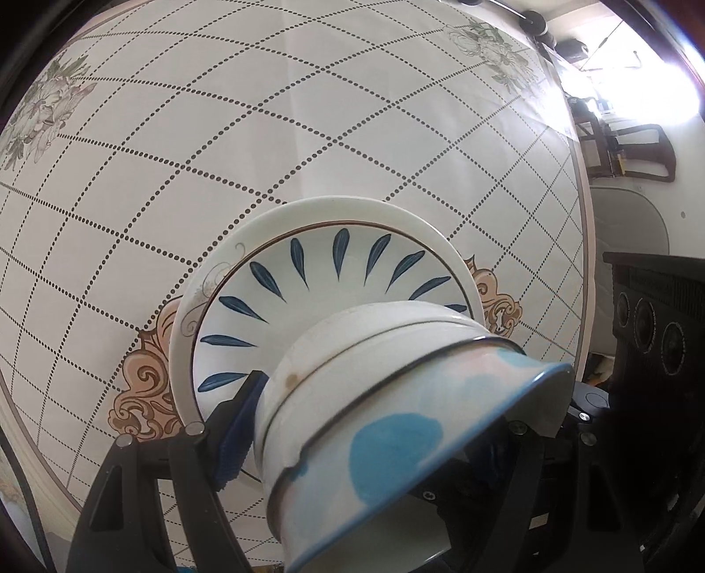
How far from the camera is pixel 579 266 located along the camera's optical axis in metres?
0.297

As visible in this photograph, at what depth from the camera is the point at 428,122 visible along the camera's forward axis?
0.602ft

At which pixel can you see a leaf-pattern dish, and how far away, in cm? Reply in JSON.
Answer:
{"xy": [317, 282], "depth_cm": 15.5}

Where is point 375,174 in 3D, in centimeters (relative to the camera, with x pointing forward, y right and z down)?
(17.8, 1.5, -9.0)

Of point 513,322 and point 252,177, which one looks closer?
point 252,177

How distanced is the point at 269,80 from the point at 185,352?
186 mm

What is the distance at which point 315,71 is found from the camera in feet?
0.483

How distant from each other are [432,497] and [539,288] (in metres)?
0.281

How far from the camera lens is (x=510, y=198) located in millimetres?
225

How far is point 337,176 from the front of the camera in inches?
6.69

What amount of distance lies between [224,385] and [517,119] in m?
0.374

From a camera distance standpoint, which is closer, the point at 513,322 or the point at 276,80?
the point at 276,80

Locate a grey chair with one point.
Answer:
(630, 247)

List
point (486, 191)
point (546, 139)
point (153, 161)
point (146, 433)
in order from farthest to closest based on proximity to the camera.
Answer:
point (546, 139)
point (486, 191)
point (146, 433)
point (153, 161)

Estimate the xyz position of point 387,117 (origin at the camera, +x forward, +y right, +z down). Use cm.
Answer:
(17.2, 2.6, -14.0)

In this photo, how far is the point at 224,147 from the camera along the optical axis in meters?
0.142

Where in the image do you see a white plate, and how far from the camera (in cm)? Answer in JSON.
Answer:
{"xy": [353, 210], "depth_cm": 13.6}

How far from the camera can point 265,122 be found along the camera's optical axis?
0.481ft

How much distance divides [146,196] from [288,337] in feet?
0.449

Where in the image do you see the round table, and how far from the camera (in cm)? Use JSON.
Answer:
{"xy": [580, 247], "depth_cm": 29.2}

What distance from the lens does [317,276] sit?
153 mm
